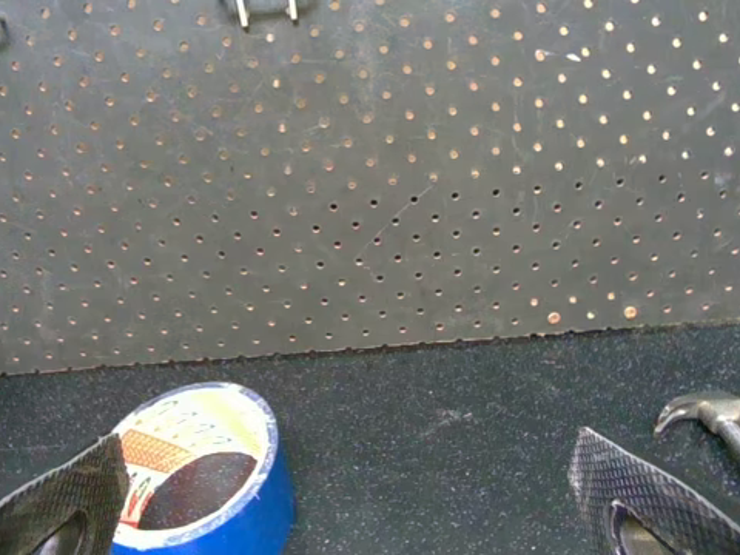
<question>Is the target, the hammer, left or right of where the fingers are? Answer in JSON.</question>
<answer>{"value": "right"}</answer>
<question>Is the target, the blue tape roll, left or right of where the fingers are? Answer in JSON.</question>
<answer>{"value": "left"}</answer>
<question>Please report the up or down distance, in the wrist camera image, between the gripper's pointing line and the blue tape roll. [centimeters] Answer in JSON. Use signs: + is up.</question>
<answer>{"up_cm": -11.3}</answer>
